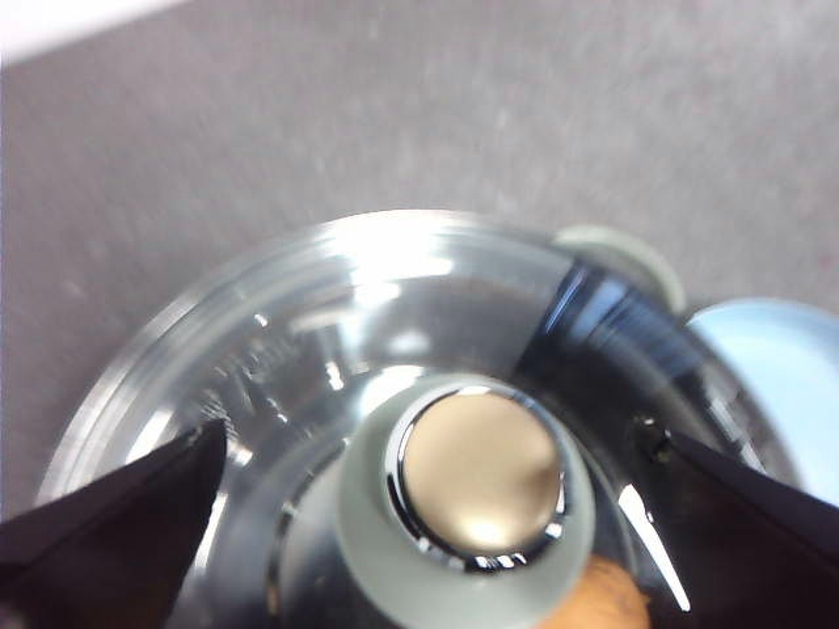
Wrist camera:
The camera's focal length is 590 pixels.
Your fingertips get to the knob at (479,478) if you move the hand 0.012 m right, 0.016 m down and 0.006 m forward.
